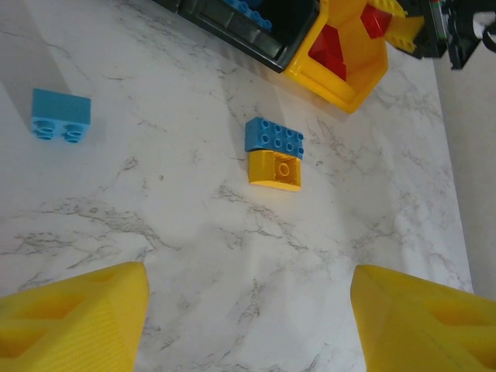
Query: Taking x as the pixel column, increasing rightward, which object would argmin over x return: the yellow brick located at <275, 170> or the lone blue brick located at <60, 116>?
Result: the lone blue brick
Query: A list of the two items meant to run from right to left was accidentally written left to right. Which item heads that mistaken list, the yellow brick located at <275, 170> or the lone blue brick located at <60, 116>?
Result: the lone blue brick
